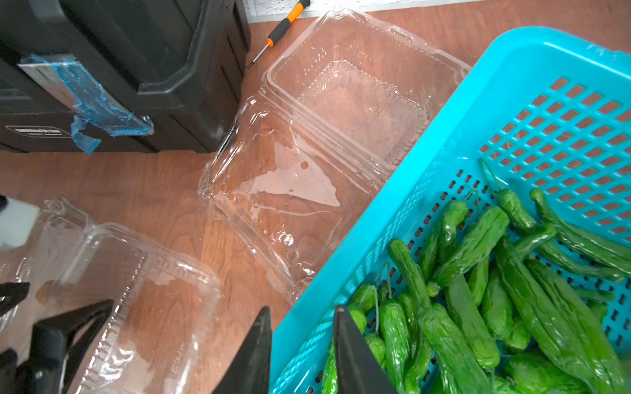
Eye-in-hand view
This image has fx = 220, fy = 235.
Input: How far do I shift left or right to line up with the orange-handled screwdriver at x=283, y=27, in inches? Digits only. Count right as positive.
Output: -1.5
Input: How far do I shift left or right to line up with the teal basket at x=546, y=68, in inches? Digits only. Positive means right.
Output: 6.5
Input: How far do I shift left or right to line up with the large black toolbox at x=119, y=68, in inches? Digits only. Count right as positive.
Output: -4.9
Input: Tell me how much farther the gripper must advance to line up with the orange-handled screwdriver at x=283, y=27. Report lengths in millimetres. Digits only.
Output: 316
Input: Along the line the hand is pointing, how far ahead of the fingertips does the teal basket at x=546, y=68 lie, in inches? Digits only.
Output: 4.5
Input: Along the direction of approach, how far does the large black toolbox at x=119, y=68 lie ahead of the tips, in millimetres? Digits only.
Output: 100
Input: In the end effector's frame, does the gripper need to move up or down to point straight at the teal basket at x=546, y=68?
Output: up
